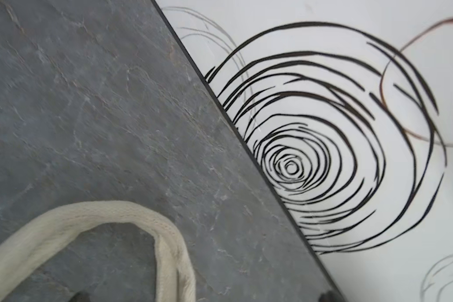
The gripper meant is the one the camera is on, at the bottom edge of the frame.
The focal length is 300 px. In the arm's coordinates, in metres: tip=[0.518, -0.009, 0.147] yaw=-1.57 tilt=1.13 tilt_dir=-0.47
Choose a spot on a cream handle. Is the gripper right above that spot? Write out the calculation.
Cream handle: pixel (108, 209)
Going straight down, the gripper lands at: (54, 297)
Error right in the image ≈ 0.020 m
Error up in the image ≈ 0.052 m
Image right, in the arm's axes = (cos(yaw), sin(yaw)) = (cos(-1.57), sin(-1.57)) = (0.001, -1.000)
Image up, in the arm's axes = (-sin(yaw), cos(yaw)) = (1.000, 0.001)
Move = error right × image right + error up × image up = 0.020 × (0.001, -1.000) + 0.052 × (1.000, 0.001) = (0.052, -0.020) m
Target = tip + move = (0.518, -0.009) + (0.052, -0.020) = (0.570, -0.029) m
Distance to move = √(0.052² + (-0.020)²) = 0.056 m
Lined up (within 0.02 m)? 0.056 ≥ 0.02, so no
